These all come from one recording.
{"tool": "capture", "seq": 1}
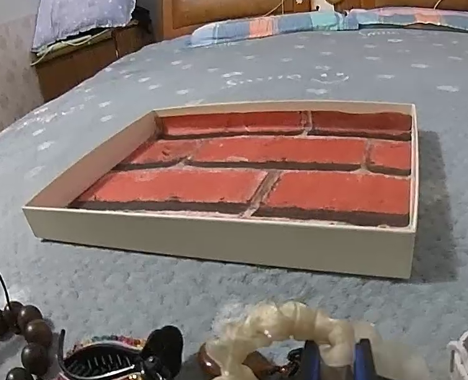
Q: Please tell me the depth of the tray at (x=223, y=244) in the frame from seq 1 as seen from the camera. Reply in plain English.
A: Measured from the camera, the tray at (x=223, y=244) in the frame from seq 1 is 24.1 cm away.
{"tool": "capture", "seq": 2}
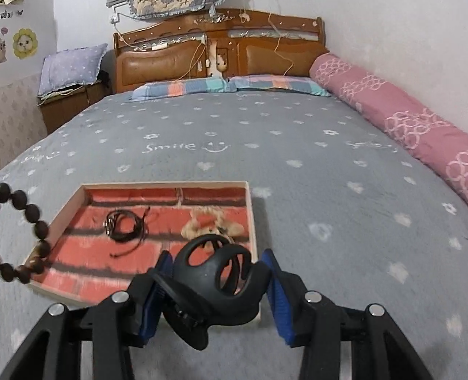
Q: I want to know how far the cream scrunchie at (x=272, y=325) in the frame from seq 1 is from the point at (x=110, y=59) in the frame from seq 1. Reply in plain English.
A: Taking depth into account, the cream scrunchie at (x=272, y=325) in the frame from seq 1 and the point at (x=110, y=59) in the frame from seq 1 are 195.9 cm apart.
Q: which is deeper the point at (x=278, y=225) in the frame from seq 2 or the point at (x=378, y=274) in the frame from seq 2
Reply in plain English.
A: As for the point at (x=278, y=225) in the frame from seq 2 and the point at (x=378, y=274) in the frame from seq 2, the farther away is the point at (x=278, y=225) in the frame from seq 2.
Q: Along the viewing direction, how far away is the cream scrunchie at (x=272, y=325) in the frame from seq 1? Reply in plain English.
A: Looking through the camera, the cream scrunchie at (x=272, y=325) in the frame from seq 1 is about 11.2 cm away.
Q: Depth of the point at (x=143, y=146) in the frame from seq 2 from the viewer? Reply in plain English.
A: Along the camera's viewing axis, the point at (x=143, y=146) in the frame from seq 2 is 61.4 cm out.
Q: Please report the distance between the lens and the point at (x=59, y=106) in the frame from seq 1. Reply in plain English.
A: The camera is separated from the point at (x=59, y=106) in the frame from seq 1 by 97.1 cm.
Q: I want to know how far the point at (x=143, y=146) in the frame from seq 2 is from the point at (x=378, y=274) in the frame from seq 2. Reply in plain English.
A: A straight line from the point at (x=143, y=146) in the frame from seq 2 to the point at (x=378, y=274) in the frame from seq 2 would be 63.8 cm long.
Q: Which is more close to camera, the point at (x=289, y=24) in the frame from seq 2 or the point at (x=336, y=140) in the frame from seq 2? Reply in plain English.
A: The nearer to the camera, of the point at (x=289, y=24) in the frame from seq 2 and the point at (x=336, y=140) in the frame from seq 2, is the point at (x=336, y=140) in the frame from seq 2.
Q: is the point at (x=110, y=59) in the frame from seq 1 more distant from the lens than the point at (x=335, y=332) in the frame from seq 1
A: Yes.
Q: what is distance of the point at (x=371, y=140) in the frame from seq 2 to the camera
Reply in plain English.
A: The point at (x=371, y=140) in the frame from seq 2 lies at roughly 65.1 cm from the camera.
